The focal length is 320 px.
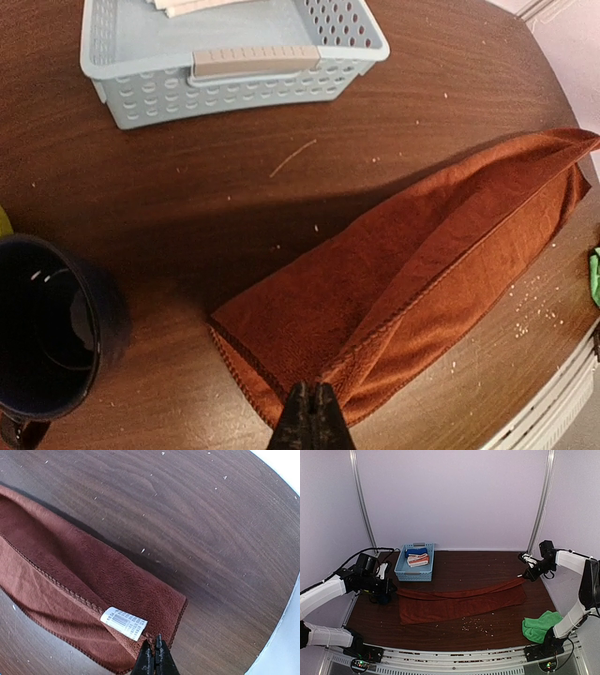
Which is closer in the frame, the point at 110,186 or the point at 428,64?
the point at 110,186

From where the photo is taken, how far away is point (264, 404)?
0.20 m

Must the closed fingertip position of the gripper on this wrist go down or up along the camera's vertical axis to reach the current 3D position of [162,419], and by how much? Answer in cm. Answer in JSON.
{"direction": "down", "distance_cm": 7.9}

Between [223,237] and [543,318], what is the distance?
413 millimetres

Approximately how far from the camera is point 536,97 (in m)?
0.45

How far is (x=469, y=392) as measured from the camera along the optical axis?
0.27 metres

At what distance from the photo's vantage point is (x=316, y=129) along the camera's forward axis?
0.27 m

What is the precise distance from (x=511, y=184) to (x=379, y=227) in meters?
0.20

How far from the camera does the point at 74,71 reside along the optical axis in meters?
0.20

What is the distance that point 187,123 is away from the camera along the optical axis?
22.9 cm

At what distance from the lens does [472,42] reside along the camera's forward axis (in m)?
0.40

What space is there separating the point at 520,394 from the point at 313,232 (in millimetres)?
335

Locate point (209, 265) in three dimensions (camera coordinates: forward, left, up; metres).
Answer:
(0.216, 0.070, -0.022)

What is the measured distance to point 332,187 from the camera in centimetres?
26.0

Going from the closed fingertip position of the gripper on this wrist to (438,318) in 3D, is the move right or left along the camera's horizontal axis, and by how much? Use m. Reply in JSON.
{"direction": "right", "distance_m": 0.119}

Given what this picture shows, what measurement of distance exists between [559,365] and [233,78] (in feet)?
1.78

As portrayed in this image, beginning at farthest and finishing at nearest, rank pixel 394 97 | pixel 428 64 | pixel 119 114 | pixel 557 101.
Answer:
pixel 557 101 > pixel 428 64 > pixel 394 97 > pixel 119 114

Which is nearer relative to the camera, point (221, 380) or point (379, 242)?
point (221, 380)

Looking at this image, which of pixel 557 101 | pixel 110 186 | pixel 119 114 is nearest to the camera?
pixel 119 114

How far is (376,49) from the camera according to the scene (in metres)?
0.20

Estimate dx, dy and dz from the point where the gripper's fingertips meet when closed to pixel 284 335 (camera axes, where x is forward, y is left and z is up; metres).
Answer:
(0.118, 0.017, -0.017)

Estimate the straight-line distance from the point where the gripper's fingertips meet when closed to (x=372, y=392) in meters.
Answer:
0.17

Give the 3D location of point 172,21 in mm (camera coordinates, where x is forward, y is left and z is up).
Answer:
(236, 129, 204)

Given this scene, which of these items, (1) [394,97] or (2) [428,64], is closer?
(1) [394,97]

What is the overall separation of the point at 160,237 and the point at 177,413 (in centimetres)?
12.8

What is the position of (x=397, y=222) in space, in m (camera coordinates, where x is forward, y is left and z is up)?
(0.269, -0.078, 0.010)

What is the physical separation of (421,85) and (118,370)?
0.41 meters
